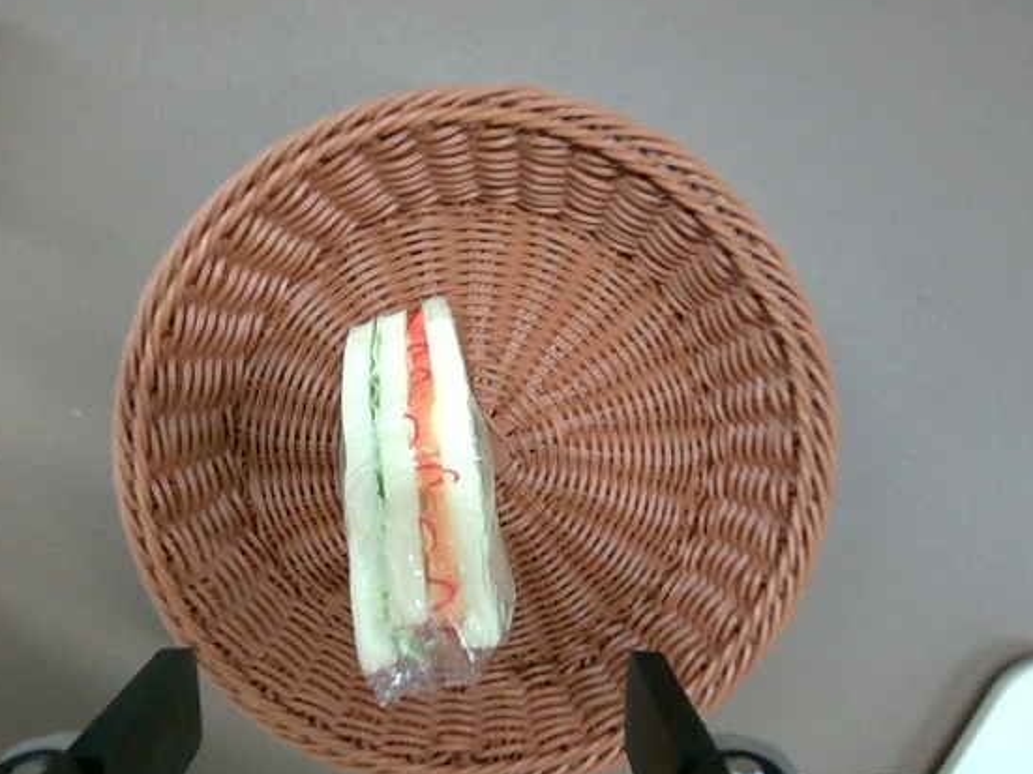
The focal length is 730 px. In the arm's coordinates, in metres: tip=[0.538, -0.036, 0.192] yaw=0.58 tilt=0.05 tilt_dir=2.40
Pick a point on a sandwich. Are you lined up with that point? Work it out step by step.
Sandwich: pixel (419, 495)
Going straight down, the gripper lands at: (437, 558)
Error right in the picture ~ -0.007 m
Error up in the picture ~ 0.018 m
Picture right, in the arm's axes = (cos(yaw), sin(yaw)) = (cos(0.58), sin(0.58)) = (0.836, 0.548)
Picture up, in the arm's axes = (-sin(yaw), cos(yaw)) = (-0.548, 0.836)
Move = error right * picture right + error up * picture up = -0.007 * (0.836, 0.548) + 0.018 * (-0.548, 0.836) = (-0.016, 0.011) m
New position = tip + move = (0.538, -0.036) + (-0.016, 0.011) = (0.522, -0.025) m
Length of the move = sqrt((-0.016)**2 + 0.011**2) = 0.019 m
Lined up (within 0.02 m)? 0.019 < 0.02, so yes
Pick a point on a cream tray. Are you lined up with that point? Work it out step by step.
Cream tray: pixel (1020, 758)
Going straight down, the gripper lands at: (437, 558)
Error right in the picture ~ 0.289 m
Error up in the picture ~ -0.143 m
Picture right, in the arm's axes = (cos(yaw), sin(yaw)) = (cos(0.58), sin(0.58)) = (0.836, 0.548)
Picture up, in the arm's axes = (-sin(yaw), cos(yaw)) = (-0.548, 0.836)
Move = error right * picture right + error up * picture up = 0.289 * (0.836, 0.548) + (-0.143) * (-0.548, 0.836) = (0.320, 0.039) m
New position = tip + move = (0.538, -0.036) + (0.320, 0.039) = (0.858, 0.003) m
Length of the move = sqrt(0.320**2 + 0.039**2) = 0.322 m
Lined up (within 0.02 m)? 0.322 >= 0.02, so no
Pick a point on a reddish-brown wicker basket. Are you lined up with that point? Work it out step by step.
Reddish-brown wicker basket: pixel (655, 345)
Going straight down, the gripper lands at: (437, 558)
Error right in the picture ~ 0.094 m
Error up in the picture ~ 0.069 m
Picture right, in the arm's axes = (cos(yaw), sin(yaw)) = (cos(0.58), sin(0.58)) = (0.836, 0.548)
Picture up, in the arm's axes = (-sin(yaw), cos(yaw)) = (-0.548, 0.836)
Move = error right * picture right + error up * picture up = 0.094 * (0.836, 0.548) + 0.069 * (-0.548, 0.836) = (0.041, 0.109) m
New position = tip + move = (0.538, -0.036) + (0.041, 0.109) = (0.579, 0.073) m
Length of the move = sqrt(0.041**2 + 0.109**2) = 0.116 m
Lined up (within 0.02 m)? 0.116 >= 0.02, so no
